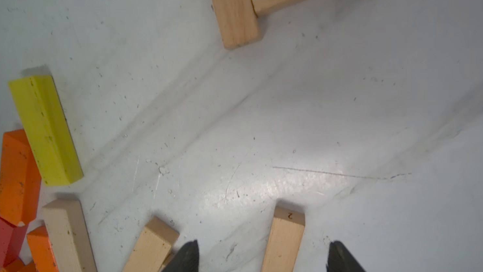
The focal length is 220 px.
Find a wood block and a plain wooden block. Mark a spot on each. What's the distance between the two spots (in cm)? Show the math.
Wood block: pixel (283, 241), depth ≈ 16.7 cm
Plain wooden block: pixel (62, 213), depth ≈ 20.0 cm
Gap in the image plane ≈ 19.9 cm
Depth gap = 20.0 - 16.7 = 3.3 cm
Distance = √(gap in the image plane² + depth gap²) = √(19.9² + 3.3²) = 20.2 cm
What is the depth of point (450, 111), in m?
0.14
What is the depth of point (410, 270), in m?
0.17
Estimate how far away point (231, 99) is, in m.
0.17
